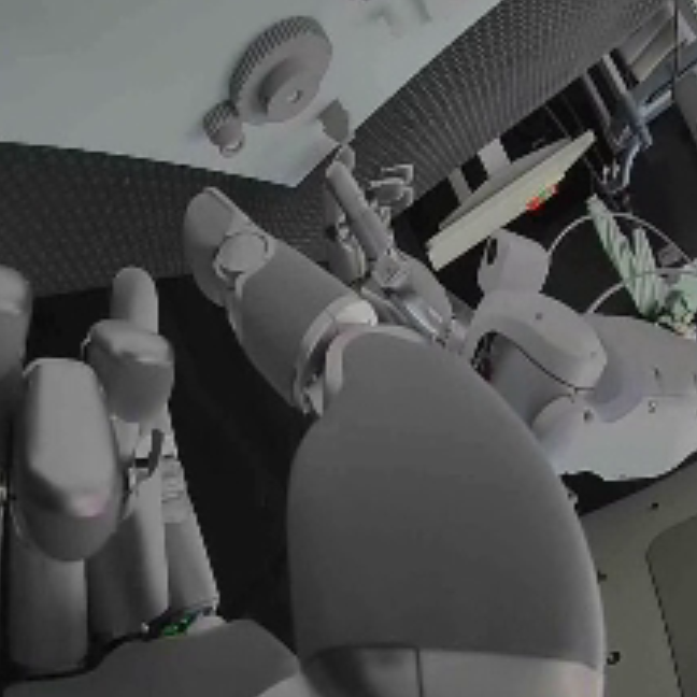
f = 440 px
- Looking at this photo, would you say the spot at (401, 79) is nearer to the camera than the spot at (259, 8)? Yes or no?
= no
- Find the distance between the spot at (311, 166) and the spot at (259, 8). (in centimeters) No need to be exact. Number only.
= 20
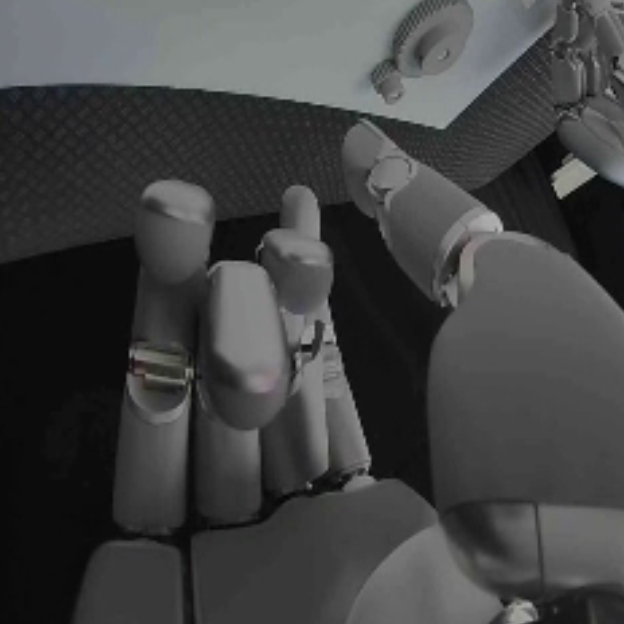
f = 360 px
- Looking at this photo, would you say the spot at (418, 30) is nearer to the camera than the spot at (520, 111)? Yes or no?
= yes
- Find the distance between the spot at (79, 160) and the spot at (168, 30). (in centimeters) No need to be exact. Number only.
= 8
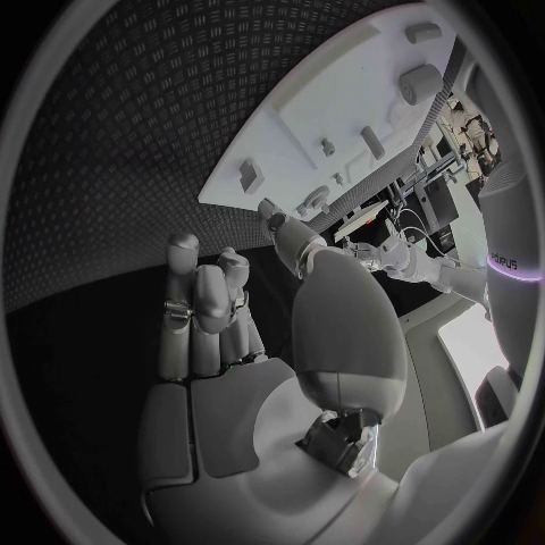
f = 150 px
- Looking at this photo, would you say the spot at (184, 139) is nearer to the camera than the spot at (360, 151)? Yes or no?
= yes
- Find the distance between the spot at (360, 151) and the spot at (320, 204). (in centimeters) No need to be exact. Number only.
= 12
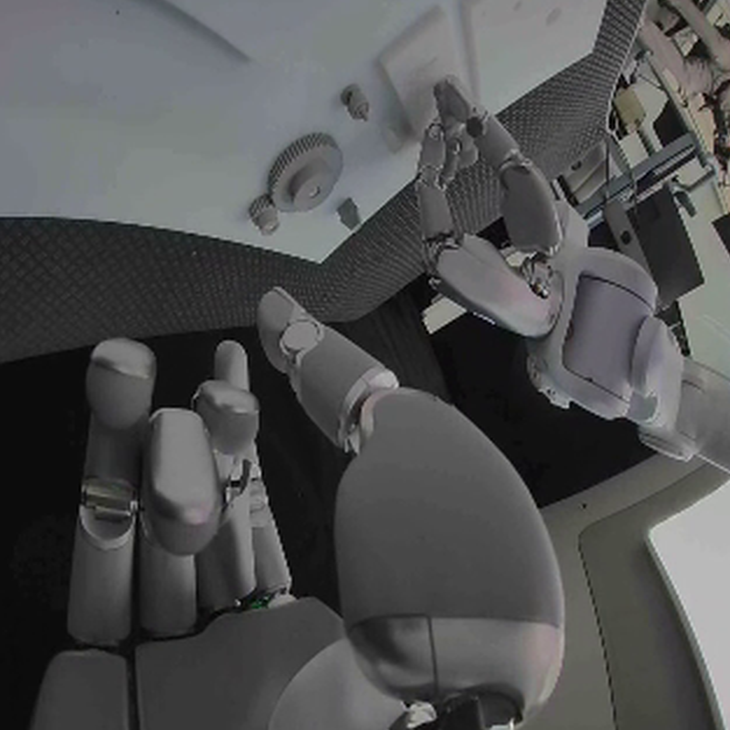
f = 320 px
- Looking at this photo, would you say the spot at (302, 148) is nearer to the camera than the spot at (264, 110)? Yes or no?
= no
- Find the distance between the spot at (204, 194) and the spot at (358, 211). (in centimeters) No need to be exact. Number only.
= 16
